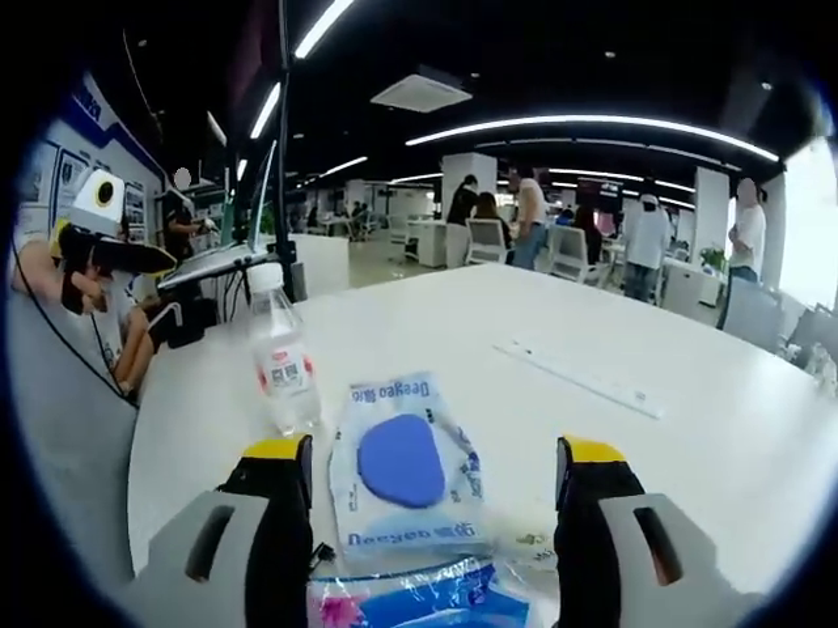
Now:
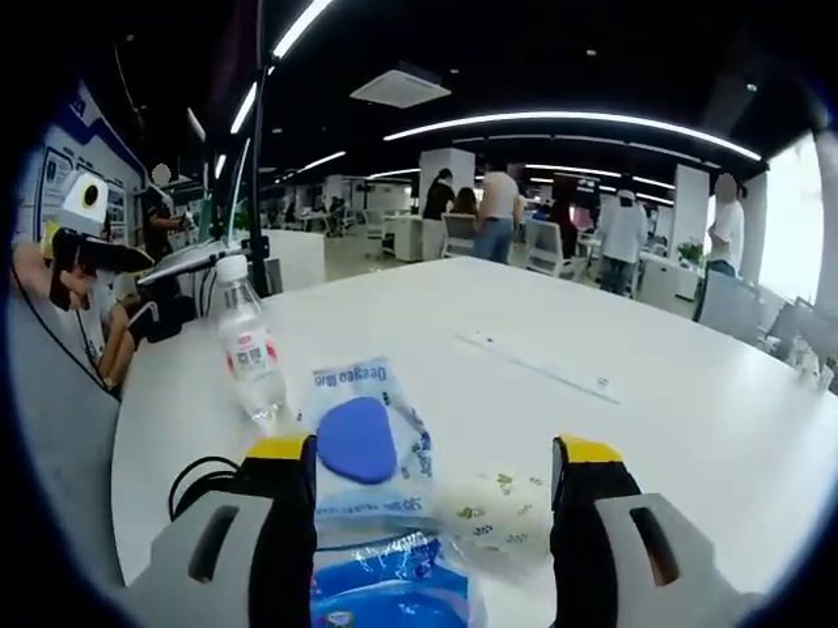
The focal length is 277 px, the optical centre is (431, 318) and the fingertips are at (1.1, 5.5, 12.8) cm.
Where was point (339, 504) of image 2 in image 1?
[387, 531]
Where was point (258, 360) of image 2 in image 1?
[294, 377]
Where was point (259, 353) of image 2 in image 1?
[296, 370]
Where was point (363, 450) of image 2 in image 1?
[408, 472]
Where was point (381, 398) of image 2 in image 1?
[425, 415]
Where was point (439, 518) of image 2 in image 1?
[494, 544]
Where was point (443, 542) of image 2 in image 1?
[498, 567]
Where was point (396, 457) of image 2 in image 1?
[443, 479]
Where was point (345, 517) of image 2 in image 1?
[396, 546]
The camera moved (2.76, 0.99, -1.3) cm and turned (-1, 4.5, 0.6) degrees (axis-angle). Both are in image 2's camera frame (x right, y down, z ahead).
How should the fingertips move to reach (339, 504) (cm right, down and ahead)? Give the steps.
Same point in image 1: (387, 531)
Lens distortion: too large to triangulate
Estimated depth ~ 16.6 cm
Right of the camera ~ -6.9 cm
Down from the camera ~ 14.1 cm
Offset = (right, down, depth) - fingertips = (-6.9, 14.1, 16.6) - (1.1, 5.5, 12.8) = (-8.0, 8.6, 3.8) cm
Is that point where the fingertips would close? no
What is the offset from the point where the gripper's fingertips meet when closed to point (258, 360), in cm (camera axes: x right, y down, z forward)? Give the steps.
Same point in image 1: (294, 377)
Lens distortion: large, but it mostly cancels out here
With the camera's turn undone = (294, 377) rotated by (1, -4.5, -0.6) degrees = (267, 376)
Disparity in y = 376 - 360 = 16 px
Pixels from centre = 376 - 318 = 58 px
Depth = (focal length * move down - pixels from centre * move ahead) / disparity = (277 * 0.99 - 58 * (-1.3)) / 16 = (274.23 - (-75.4)) / 16 = 349.63 / 16 = 21.9 cm
Right of the camera ~ -16.1 cm
Down from the camera ~ 3.9 cm
Offset = (right, down, depth) - fingertips = (-16.1, 3.9, 21.9) - (1.1, 5.5, 12.8) = (-17.2, -1.6, 9.1) cm
Is that point where the fingertips would close? no
